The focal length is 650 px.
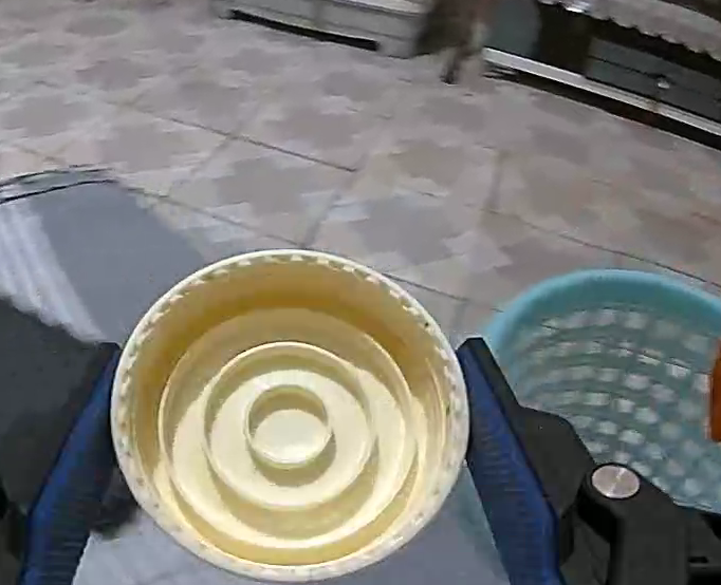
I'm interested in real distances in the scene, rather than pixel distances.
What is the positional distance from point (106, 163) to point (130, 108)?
0.268m

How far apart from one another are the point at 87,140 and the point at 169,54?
572 millimetres

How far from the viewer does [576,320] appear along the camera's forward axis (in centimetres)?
39.8

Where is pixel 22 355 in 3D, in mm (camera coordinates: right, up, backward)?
(-153, -33, -272)

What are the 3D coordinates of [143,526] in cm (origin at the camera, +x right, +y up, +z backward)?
(-8.3, -9.6, -24.0)

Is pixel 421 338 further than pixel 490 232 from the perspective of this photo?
No

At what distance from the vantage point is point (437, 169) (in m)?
1.492

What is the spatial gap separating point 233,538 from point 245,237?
1111 mm

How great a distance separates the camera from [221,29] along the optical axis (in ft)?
6.532

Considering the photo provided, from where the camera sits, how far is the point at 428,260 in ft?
4.001

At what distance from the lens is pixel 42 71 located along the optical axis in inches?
62.66

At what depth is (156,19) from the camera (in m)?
2.008

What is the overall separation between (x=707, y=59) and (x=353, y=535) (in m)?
2.133

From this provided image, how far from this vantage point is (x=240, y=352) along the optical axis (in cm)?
11.6

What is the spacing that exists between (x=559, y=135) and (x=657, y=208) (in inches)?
14.74

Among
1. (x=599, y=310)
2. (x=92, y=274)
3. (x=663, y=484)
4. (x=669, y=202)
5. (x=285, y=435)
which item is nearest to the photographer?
(x=285, y=435)

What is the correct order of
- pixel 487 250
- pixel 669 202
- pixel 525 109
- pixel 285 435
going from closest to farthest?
pixel 285 435, pixel 487 250, pixel 669 202, pixel 525 109

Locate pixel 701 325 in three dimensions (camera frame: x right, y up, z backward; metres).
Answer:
(0.227, -0.029, -0.395)

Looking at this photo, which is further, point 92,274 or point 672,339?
point 672,339

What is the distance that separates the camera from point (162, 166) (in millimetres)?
1319

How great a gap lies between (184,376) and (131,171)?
4.208 feet

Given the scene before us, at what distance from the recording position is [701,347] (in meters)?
0.401

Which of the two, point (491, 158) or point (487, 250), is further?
point (491, 158)
